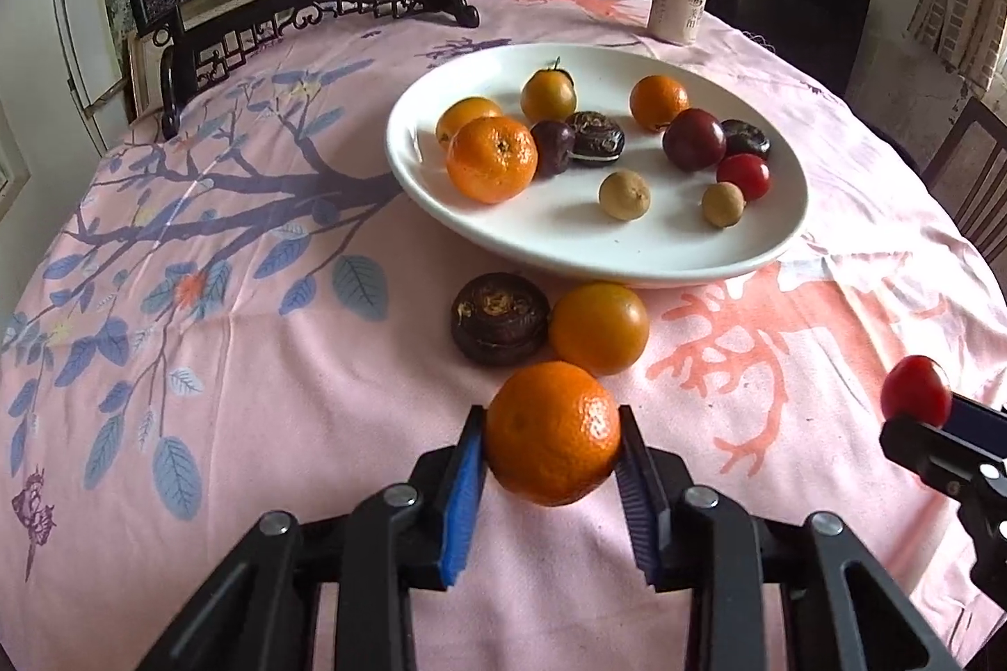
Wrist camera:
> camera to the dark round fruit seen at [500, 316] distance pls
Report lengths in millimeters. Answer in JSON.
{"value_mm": 161}
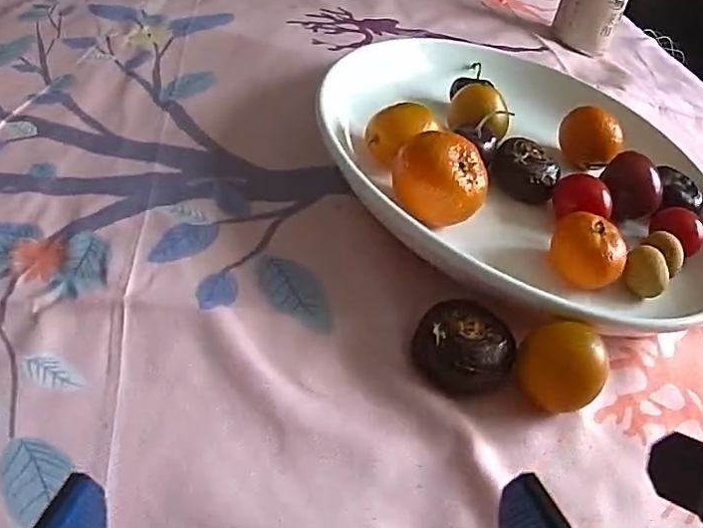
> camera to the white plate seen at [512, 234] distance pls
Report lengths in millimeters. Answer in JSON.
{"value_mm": 290}
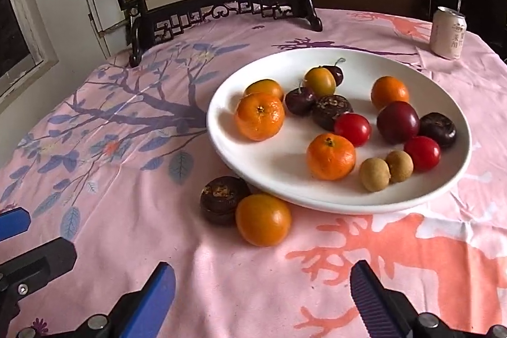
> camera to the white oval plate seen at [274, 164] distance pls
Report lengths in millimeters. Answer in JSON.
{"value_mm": 235}
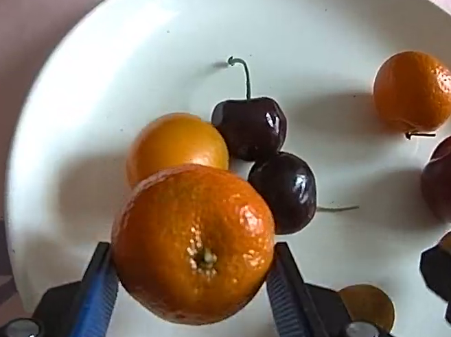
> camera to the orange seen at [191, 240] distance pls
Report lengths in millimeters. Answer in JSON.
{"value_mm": 101}
